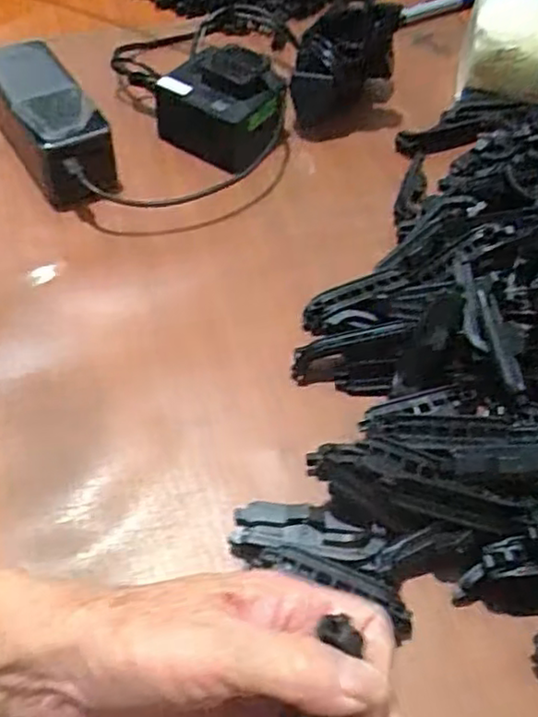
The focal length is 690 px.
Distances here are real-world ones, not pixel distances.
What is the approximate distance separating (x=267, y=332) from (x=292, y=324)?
1.7cm

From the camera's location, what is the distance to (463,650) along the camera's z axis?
321 mm

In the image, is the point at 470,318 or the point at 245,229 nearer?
the point at 470,318

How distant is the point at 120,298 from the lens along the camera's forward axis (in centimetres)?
44.3

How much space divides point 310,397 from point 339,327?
0.05 metres

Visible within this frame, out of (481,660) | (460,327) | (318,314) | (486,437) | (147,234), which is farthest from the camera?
(147,234)

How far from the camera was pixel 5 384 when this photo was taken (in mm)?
398

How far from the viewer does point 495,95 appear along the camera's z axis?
57.2cm

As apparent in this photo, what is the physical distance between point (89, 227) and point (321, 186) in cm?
17.7

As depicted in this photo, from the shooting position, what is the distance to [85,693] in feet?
0.71

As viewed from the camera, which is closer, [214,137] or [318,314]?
[318,314]

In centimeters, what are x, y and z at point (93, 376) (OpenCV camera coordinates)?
(-10.4, 1.1, 40.5)

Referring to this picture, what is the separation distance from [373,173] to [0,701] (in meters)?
0.43

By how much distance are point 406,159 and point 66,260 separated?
10.80 inches

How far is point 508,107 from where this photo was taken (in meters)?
0.57

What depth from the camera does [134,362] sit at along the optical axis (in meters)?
0.41

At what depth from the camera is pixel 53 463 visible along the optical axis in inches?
14.57

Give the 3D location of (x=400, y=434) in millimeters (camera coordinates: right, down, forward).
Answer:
(69, 40, 359)

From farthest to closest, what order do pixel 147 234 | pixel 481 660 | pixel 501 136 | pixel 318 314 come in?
pixel 501 136
pixel 147 234
pixel 318 314
pixel 481 660

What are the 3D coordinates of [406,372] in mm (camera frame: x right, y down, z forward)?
(79, 8, 395)

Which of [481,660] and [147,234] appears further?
[147,234]

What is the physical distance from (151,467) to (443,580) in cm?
16.2

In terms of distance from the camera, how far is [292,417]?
399 mm
